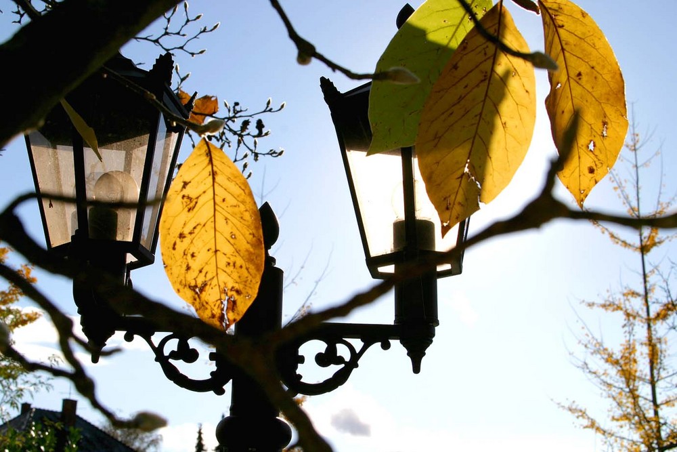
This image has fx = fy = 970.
Tell me the distance from the viewpoint to the black lantern near <107, 178>. Report lengths in metres. Roughly is fine. Format: JSON
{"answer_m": 2.2}
Depth estimate for the lantern glass pane near <157, 181>, please. Report lengths in metres. Roughly is fine. Format: JSON
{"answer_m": 2.2}
From where the camera stands, is the light bulb inside lantern near <420, 221> or the point at <187, 260> closer? Format: JSON
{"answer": "point at <187, 260>"}
Next, the distance between the black lantern near <107, 178> and the light bulb inside lantern near <420, 221>. Report lengths in metres. Roughly is fine. Format: JSON
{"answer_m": 0.7}
Find the distance between the curved iron bracket near <332, 353> and the lantern glass pane near <157, 181>. Report lengths in metres. Roughly is fine. Format: JSON
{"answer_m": 0.6}
